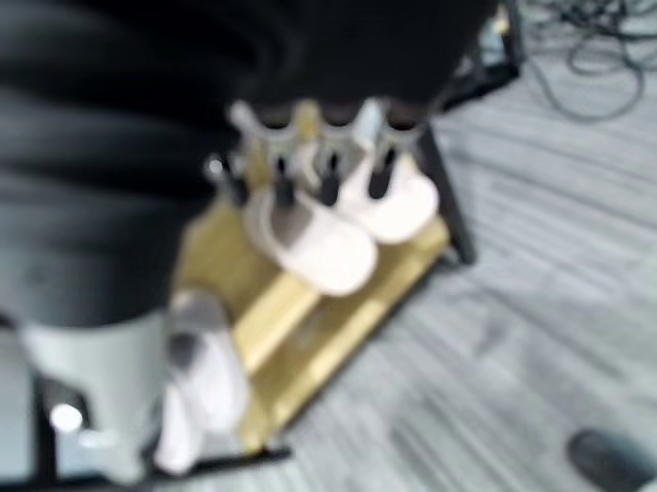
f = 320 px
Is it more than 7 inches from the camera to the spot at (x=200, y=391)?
Yes.

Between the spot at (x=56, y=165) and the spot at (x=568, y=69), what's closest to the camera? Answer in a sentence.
Of the spot at (x=568, y=69) and the spot at (x=56, y=165), the one nearer the lens is the spot at (x=56, y=165).

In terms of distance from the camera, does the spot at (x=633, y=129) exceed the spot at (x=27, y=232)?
Yes.

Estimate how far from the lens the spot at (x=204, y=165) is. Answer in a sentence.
The camera is separated from the spot at (x=204, y=165) by 3 inches.

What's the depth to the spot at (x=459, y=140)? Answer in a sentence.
From the viewpoint of this photo, the spot at (x=459, y=140) is 32 inches away.

